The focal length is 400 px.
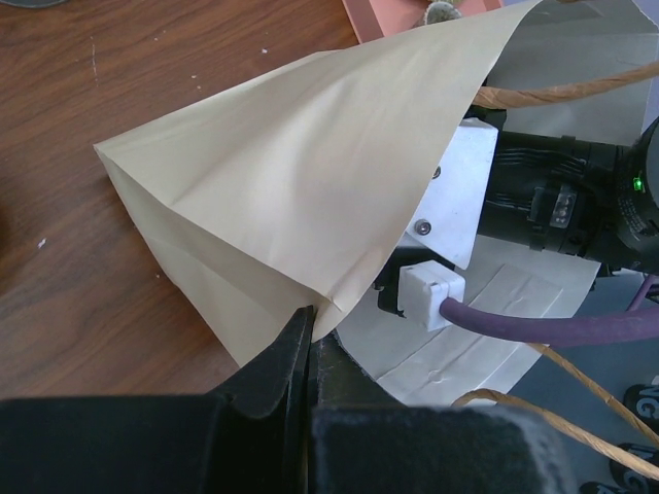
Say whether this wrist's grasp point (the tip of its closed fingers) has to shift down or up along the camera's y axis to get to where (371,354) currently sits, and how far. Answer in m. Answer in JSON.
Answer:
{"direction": "down", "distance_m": 0.040}

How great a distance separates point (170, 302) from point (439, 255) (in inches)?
10.93

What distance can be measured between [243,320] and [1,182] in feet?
0.846

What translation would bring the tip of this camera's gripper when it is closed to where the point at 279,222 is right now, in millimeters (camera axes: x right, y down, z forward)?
(-14, -35, 6)

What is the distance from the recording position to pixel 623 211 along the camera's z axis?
0.506ft

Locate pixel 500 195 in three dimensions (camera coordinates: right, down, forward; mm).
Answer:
(78, -26, 189)

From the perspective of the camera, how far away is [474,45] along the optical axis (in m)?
0.146

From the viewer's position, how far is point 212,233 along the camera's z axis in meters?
0.167

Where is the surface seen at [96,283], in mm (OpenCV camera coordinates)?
(-197, 27, 327)

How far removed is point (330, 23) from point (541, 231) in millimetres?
383

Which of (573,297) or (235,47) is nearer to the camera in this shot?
(573,297)

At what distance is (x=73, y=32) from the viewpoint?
0.337 m

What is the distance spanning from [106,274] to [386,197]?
11.24 inches

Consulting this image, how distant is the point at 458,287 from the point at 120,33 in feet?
1.247

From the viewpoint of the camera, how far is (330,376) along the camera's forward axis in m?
0.085

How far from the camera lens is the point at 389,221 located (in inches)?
5.35

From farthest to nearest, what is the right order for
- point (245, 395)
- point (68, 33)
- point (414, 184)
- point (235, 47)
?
point (235, 47) → point (68, 33) → point (414, 184) → point (245, 395)

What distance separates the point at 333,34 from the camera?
0.458m

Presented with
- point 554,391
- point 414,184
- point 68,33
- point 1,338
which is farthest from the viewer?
point 554,391

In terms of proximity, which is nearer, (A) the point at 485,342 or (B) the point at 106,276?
(A) the point at 485,342

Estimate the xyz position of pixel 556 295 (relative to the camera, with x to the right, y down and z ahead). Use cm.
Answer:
(13.0, 2.7, 23.5)

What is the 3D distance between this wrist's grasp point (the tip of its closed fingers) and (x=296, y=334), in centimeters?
3.6

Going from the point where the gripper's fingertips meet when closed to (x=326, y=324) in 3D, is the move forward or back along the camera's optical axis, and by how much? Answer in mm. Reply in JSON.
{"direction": "back", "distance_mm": 29}

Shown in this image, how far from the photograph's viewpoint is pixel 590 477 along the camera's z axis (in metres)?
0.574

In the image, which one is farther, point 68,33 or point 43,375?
point 68,33

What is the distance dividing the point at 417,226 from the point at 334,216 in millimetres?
30

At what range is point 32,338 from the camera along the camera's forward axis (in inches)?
11.95
